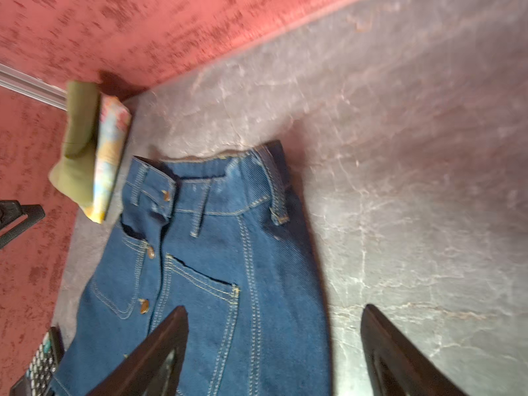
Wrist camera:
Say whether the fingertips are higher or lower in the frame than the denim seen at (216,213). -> lower
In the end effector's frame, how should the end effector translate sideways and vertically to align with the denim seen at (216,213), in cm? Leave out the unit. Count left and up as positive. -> [+6.5, -4.7]
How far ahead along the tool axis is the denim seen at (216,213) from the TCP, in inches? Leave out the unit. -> 6.3
